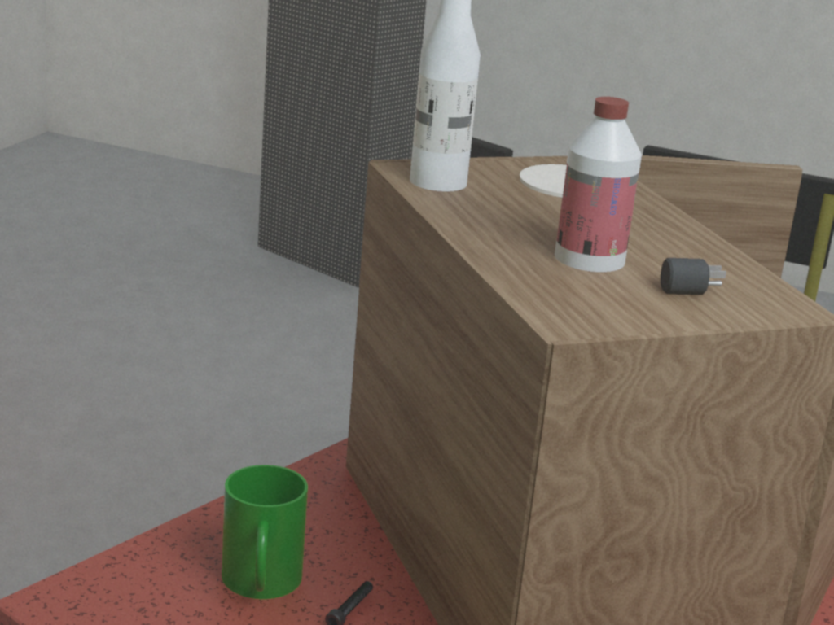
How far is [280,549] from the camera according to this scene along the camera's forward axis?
1409mm

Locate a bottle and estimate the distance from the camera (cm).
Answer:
[599,191], 125.9 cm

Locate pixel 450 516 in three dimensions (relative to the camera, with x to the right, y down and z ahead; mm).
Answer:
(32, 196, 1361)

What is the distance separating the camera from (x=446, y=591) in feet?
4.540

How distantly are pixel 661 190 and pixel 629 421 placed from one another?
53.6 cm

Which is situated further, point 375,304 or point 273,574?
point 375,304

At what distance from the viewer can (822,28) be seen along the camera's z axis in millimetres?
4441

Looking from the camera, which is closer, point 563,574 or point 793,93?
point 563,574

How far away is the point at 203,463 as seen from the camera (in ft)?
10.935

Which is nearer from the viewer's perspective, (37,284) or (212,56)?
(37,284)

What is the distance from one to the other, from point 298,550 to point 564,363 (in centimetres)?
42.5

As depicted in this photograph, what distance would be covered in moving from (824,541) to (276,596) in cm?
54.3

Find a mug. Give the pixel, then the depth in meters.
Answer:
(264, 531), 1.372 meters

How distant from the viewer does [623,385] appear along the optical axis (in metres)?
1.168

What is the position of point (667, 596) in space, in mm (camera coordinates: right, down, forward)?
(226, 257, 1281)

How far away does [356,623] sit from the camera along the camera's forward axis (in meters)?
1.402

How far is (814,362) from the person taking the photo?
1.227 metres

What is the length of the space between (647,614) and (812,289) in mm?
1858

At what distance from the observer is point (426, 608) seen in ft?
4.711
